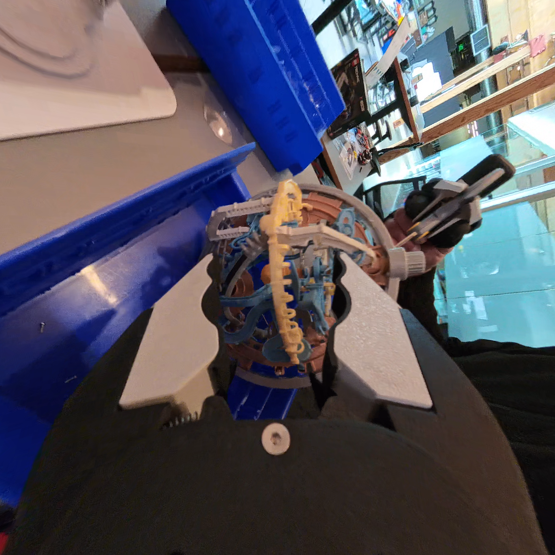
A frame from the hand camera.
the grey ribbed knob @ <405, 264> depth value = 0.6ft.
farther of the blue bin @ <90, 270> and the spot at pixel <414, 99> = The spot at pixel <414, 99>.
distant one of the spot at pixel <94, 231>, the spot at pixel <457, 32> = The spot at pixel <457, 32>.
depth at the spot at pixel <95, 354> = 0.6ft.
d_depth(the spot at pixel <386, 146>, the spot at pixel <484, 306>) = 7.8ft.
